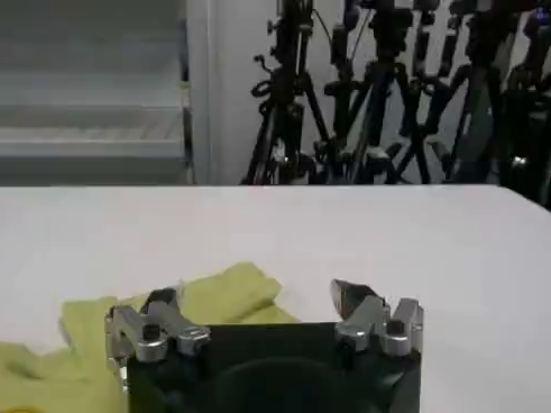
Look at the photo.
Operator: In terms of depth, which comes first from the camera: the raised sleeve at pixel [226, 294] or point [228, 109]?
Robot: The raised sleeve at pixel [226, 294], it seems.
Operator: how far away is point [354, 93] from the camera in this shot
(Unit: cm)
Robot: It's roughly 106.0 cm from the lens.
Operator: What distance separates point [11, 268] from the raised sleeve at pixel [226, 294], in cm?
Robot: Somewhere around 18.6 cm.
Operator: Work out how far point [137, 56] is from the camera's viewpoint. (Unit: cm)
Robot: Close to 114.3 cm.
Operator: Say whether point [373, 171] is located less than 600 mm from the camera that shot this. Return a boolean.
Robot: False
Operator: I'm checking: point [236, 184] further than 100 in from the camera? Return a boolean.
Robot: False
